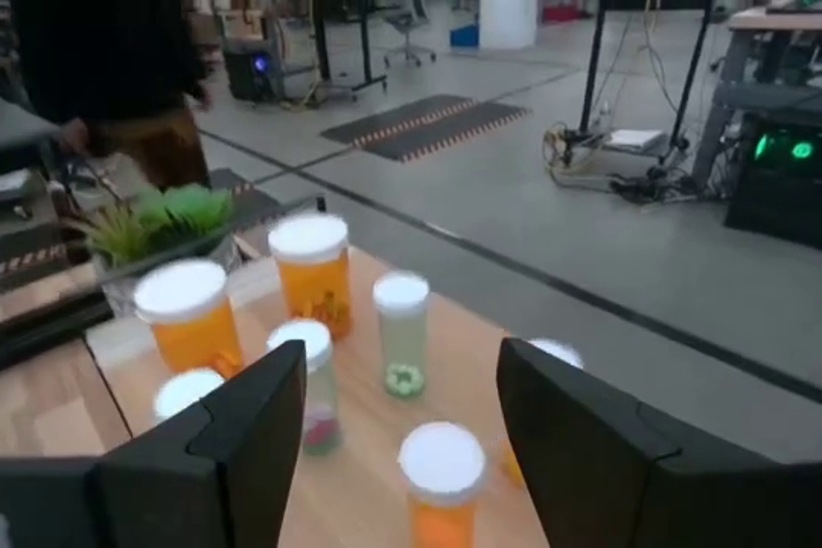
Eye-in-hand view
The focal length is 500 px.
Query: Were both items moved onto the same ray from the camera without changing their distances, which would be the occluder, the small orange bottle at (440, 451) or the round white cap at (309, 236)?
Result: The small orange bottle.
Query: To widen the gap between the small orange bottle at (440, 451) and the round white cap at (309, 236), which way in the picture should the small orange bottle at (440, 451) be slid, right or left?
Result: Right.
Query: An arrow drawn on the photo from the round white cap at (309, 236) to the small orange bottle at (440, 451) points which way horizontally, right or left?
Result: Right.
